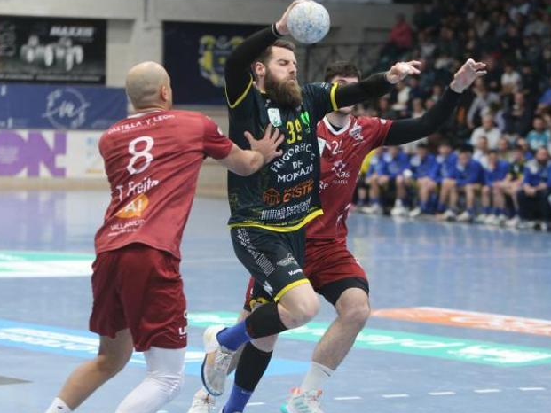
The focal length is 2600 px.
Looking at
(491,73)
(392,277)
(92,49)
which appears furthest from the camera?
(92,49)

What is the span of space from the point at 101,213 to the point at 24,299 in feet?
80.5

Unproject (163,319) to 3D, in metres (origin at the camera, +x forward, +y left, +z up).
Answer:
(11.70, 0.50, -0.51)

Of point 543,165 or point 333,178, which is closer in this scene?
point 333,178

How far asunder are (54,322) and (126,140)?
33.8 ft

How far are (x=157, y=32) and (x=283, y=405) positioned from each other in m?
55.3

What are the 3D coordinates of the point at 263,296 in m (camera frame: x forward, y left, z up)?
(14.57, 0.07, -0.50)

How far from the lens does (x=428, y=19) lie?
67682 millimetres

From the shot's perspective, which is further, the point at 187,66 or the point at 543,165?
the point at 187,66

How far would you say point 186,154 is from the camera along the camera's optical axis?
479 inches

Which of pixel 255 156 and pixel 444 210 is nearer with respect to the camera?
pixel 255 156

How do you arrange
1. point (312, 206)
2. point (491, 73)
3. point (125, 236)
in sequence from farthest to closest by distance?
point (491, 73), point (312, 206), point (125, 236)

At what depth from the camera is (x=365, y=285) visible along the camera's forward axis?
14828mm

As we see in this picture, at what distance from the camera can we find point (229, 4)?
7087 cm

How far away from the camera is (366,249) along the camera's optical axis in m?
37.0

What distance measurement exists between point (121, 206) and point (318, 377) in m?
2.73

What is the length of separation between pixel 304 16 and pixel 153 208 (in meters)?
1.56

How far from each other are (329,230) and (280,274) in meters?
1.49

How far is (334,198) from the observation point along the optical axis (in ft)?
51.0

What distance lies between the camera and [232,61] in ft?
43.7

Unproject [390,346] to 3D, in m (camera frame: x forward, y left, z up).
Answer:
(20.53, -0.91, -1.10)

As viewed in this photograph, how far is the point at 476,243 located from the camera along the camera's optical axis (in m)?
40.3

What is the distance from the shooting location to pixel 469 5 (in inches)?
2599
